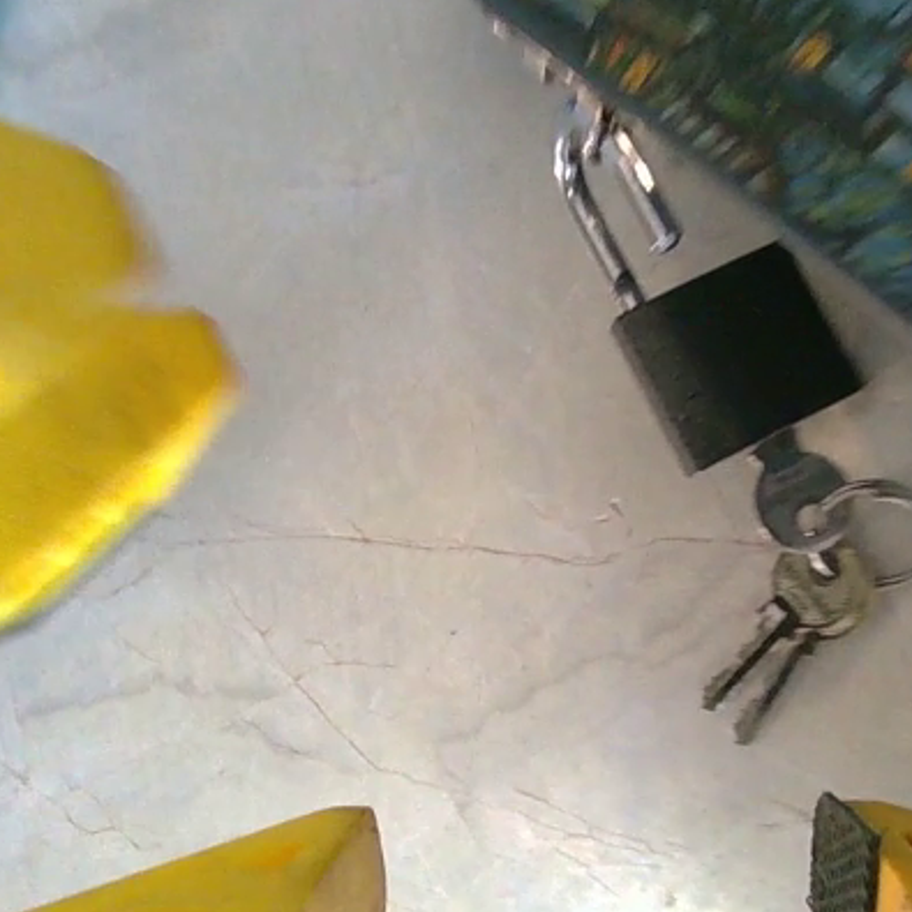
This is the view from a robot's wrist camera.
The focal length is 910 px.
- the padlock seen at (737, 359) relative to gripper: 0.8 inches to the right; 1.3 inches up; 2.7 inches forward
